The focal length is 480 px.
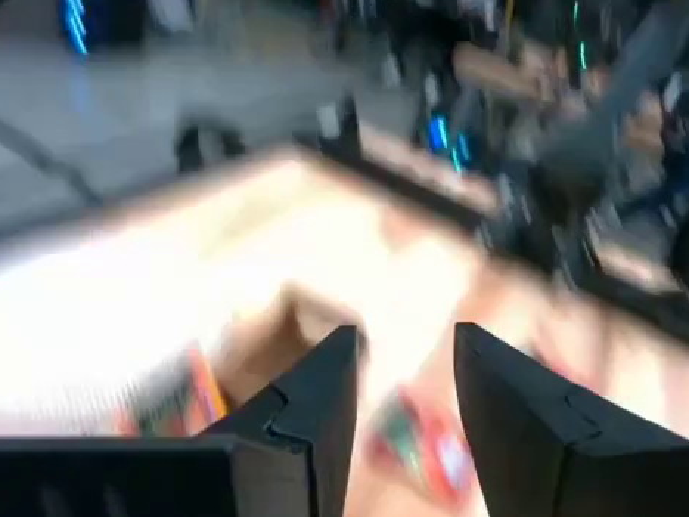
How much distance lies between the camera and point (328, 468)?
0.069 metres

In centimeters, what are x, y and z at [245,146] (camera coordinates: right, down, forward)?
(-12.3, -14.0, 60.8)

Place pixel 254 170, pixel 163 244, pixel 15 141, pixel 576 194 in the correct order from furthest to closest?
pixel 15 141 → pixel 254 170 → pixel 576 194 → pixel 163 244

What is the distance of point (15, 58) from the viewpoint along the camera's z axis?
2633 millimetres

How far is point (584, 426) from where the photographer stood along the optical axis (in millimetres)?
60

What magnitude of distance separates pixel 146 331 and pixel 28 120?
2273 millimetres

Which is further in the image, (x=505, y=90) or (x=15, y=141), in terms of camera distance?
(x=15, y=141)

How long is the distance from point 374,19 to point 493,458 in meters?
4.259

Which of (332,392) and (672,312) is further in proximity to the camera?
(672,312)

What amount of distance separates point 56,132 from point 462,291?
7.216 feet

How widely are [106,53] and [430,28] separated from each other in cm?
222.5

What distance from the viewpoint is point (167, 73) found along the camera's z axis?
9.765 feet

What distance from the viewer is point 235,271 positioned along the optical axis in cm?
45.2

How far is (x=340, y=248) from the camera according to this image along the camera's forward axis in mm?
523

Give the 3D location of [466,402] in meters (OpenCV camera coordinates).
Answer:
(0.024, 0.029, 0.094)

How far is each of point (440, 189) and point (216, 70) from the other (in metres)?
2.959

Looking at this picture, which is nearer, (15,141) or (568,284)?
(568,284)

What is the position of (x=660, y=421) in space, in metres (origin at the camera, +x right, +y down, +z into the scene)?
(0.291, 0.150, 0.422)

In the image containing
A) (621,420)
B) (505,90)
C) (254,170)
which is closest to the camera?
(621,420)

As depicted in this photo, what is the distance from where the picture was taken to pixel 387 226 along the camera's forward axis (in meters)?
0.588

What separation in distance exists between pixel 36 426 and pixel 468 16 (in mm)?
3712

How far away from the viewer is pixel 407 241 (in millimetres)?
574

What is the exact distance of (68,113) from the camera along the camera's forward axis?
228.9cm
